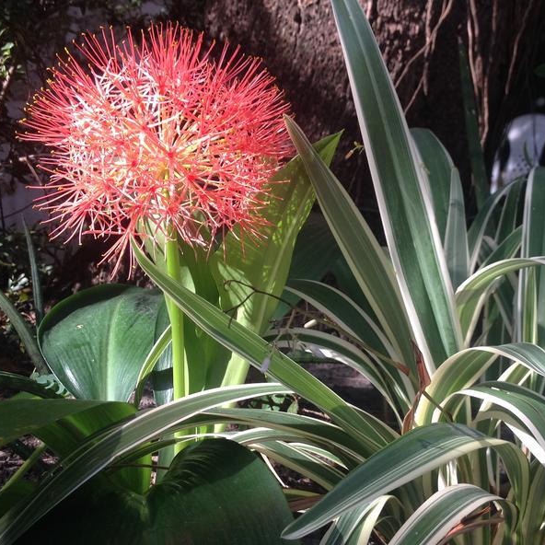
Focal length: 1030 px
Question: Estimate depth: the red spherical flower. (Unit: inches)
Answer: 25.7 inches.

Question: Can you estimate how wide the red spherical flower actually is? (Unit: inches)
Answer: 6.8 inches.

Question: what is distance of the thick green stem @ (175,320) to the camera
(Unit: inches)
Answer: 28.5 inches.

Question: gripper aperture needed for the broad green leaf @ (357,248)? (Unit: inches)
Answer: 1.0 inches.

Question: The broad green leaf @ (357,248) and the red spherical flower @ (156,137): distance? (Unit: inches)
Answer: 7.0 inches.

